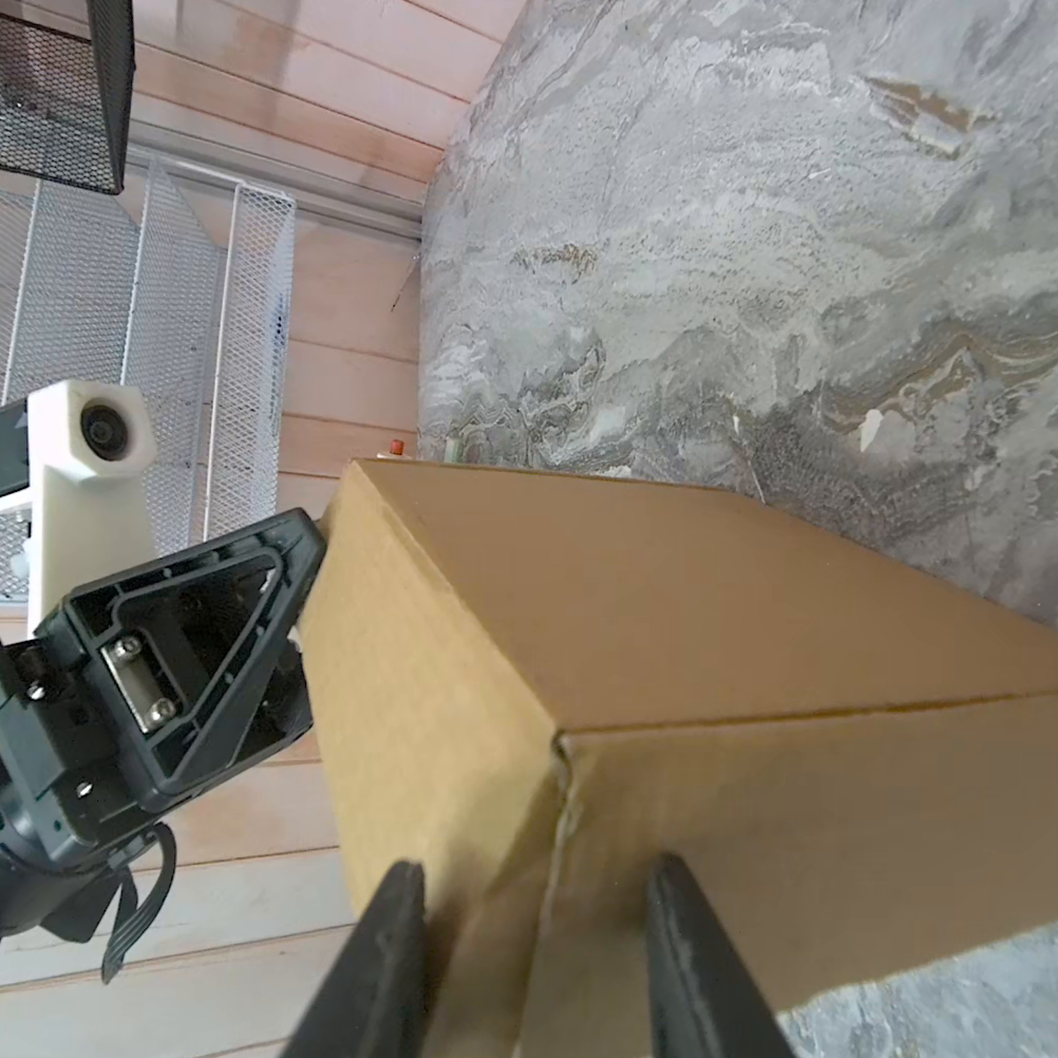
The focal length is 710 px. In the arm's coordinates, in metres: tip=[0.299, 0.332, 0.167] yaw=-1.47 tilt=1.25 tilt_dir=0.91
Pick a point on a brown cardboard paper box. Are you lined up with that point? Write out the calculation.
Brown cardboard paper box: pixel (615, 672)
Going straight down, the gripper lands at: (823, 853)
Offset right in the picture ≈ 0.003 m
Offset up in the picture ≈ 0.028 m
Picture right, in the arm's axes = (cos(yaw), sin(yaw)) = (cos(-1.47), sin(-1.47)) = (0.101, -0.995)
Picture up, in the arm's axes = (-sin(yaw), cos(yaw)) = (0.995, 0.101)
Move = offset right × picture right + offset up × picture up = 0.003 × (0.101, -0.995) + 0.028 × (0.995, 0.101) = (0.028, 0.000) m
New position = tip + move = (0.299, 0.332) + (0.028, 0.000) = (0.327, 0.332) m
Distance to move = √(0.028² + 0.000²) = 0.028 m
Lined up (within 0.02 m)? 0.028 ≥ 0.02, so no
